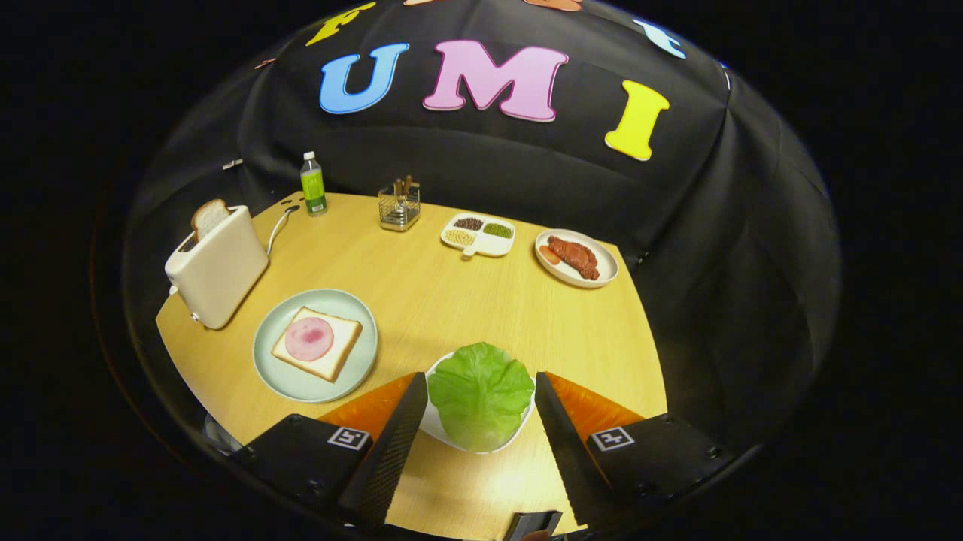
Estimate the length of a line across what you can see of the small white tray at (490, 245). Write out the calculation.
Physical size ≈ 15.9 cm
Edges: (444, 228), (512, 245)
Size in the image = √((512 - 444)² + (245 - 228)²) = 70 px
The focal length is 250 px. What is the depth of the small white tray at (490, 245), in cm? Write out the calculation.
Depth = focal length × physical size / size in the image = 250 × 15.9 / 70 = 56.8 cm
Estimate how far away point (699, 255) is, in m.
0.577
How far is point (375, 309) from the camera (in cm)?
36.8
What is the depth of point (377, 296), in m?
0.389
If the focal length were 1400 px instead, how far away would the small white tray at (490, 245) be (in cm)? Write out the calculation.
Depth = focal length × physical size / size in the image = 1400 × 15.9 / 70 = 318.0 cm
